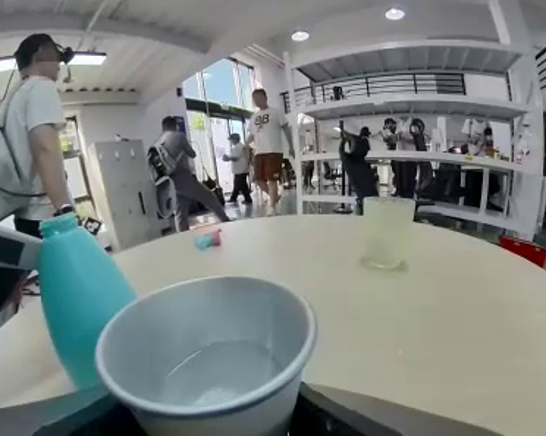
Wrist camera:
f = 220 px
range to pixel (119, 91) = 3.37m
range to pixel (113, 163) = 3.04m
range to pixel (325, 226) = 0.60m
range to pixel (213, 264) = 0.38m
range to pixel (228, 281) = 0.09m
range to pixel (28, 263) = 0.10m
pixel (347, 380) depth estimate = 0.14m
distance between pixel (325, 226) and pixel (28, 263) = 0.59m
